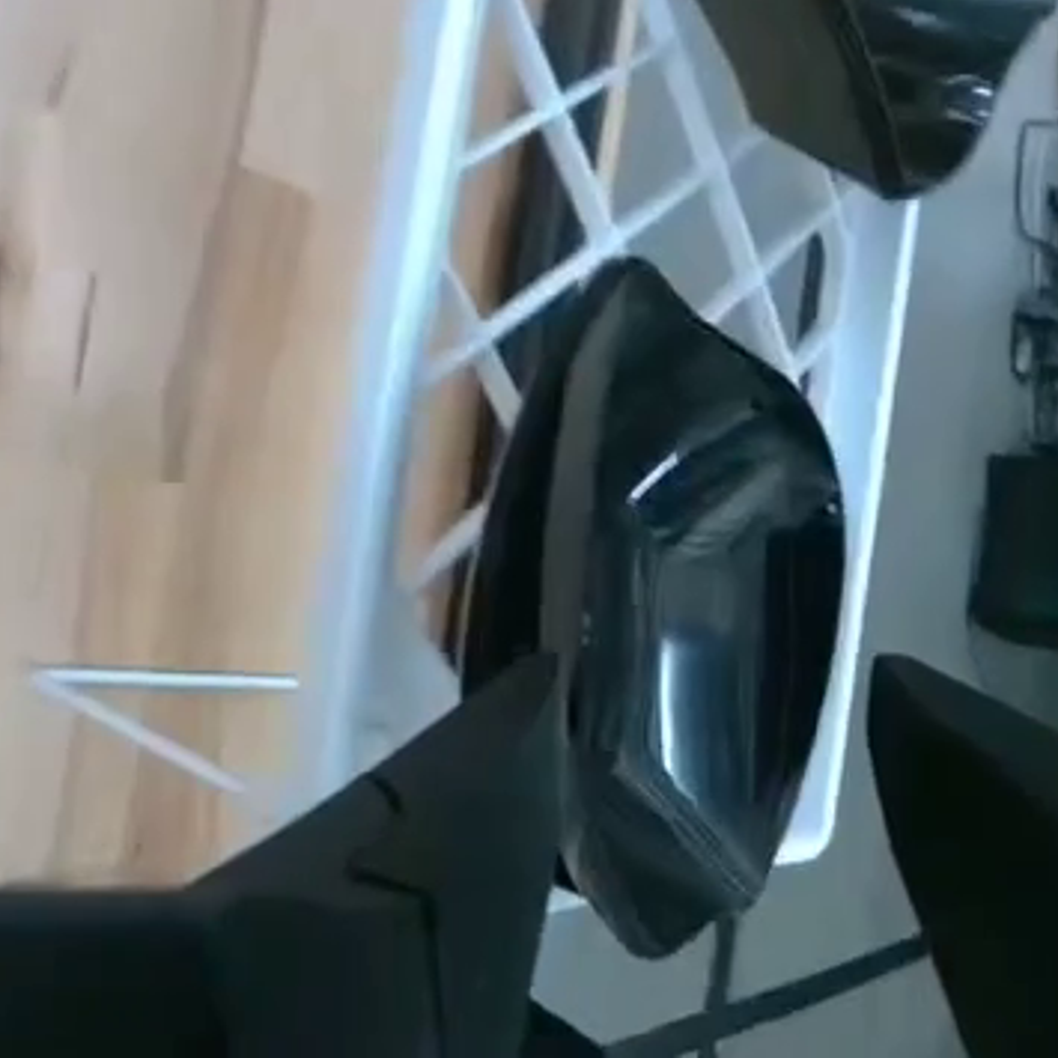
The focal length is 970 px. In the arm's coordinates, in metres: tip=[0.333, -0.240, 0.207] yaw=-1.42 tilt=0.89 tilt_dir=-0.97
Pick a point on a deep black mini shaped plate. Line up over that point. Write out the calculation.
Deep black mini shaped plate: pixel (663, 546)
Where the gripper would land: (74, 588)
Gap right in the picture ≈ 0.021 m
Gap up in the picture ≈ 0.015 m
Picture right, in the arm's axes = (cos(yaw), sin(yaw)) = (cos(-1.42), sin(-1.42)) = (0.150, -0.989)
Picture up, in the arm's axes = (-sin(yaw), cos(yaw)) = (0.989, 0.150)
Move = gap right × picture right + gap up × picture up = 0.021 × (0.150, -0.989) + 0.015 × (0.989, 0.150) = (0.018, -0.019) m
Target = tip + move = (0.333, -0.240) + (0.018, -0.019) = (0.351, -0.259) m
Length of the move = √(0.018² + (-0.019)²) = 0.026 m
Already lined up (within 0.02 m)? 0.026 ≥ 0.02, so no
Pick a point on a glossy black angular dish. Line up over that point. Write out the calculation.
Glossy black angular dish: pixel (868, 61)
Where the gripper would land: (74, 588)
Gap right in the picture ≈ 0.058 m
Gap up in the picture ≈ 0.095 m
Picture right, in the arm's axes = (cos(yaw), sin(yaw)) = (cos(-1.42), sin(-1.42)) = (0.150, -0.989)
Picture up, in the arm's axes = (-sin(yaw), cos(yaw)) = (0.989, 0.150)
Move = gap right × picture right + gap up × picture up = 0.058 × (0.150, -0.989) + 0.095 × (0.989, 0.150) = (0.103, -0.043) m
Target = tip + move = (0.333, -0.240) + (0.103, -0.043) = (0.436, -0.283) m
Length of the move = √(0.103² + (-0.043)²) = 0.112 m
Already lined up (within 0.02 m)? 0.112 ≥ 0.02, so no
